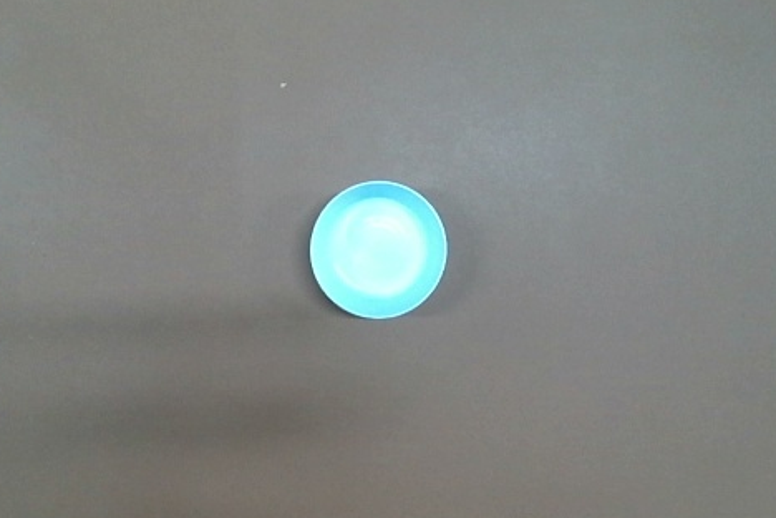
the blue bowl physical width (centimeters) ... 12.2
